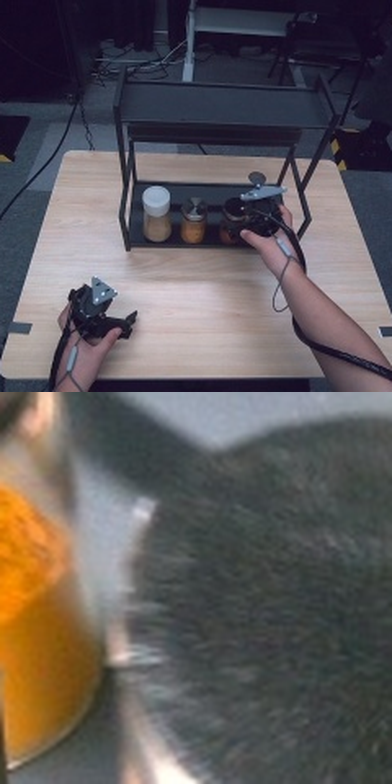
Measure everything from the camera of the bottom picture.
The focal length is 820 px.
Under 40 centimetres from the camera, the surface at (x=148, y=408)?
yes
Which has more distance from the camera: the surface at (x=77, y=729) or the surface at (x=103, y=404)?
the surface at (x=103, y=404)
Q: distance between the surface at (x=148, y=408) and the surface at (x=24, y=725) (centimeters)? Roughly is fine. Say it as you would aloud.
twelve centimetres
Determine whether the surface at (x=24, y=725) is located at a distance greater than 40 centimetres from the camera.
no
I'd like the distance from the camera to the surface at (x=224, y=413). Use centimeters. Roughly is fine. Say it as you would aloud.
twenty-seven centimetres
